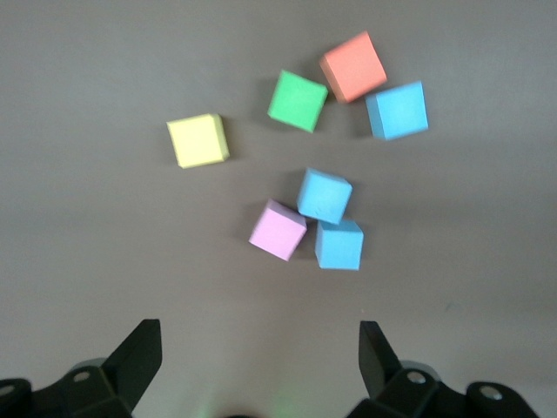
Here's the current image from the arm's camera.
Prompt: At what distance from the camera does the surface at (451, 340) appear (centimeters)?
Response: 63cm.

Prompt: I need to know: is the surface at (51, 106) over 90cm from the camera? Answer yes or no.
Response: No.

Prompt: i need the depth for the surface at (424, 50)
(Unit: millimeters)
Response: 494mm.

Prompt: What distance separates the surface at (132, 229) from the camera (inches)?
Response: 22in.

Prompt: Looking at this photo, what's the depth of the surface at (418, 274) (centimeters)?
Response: 59cm.

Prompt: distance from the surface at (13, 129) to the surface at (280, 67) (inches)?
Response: 17in.

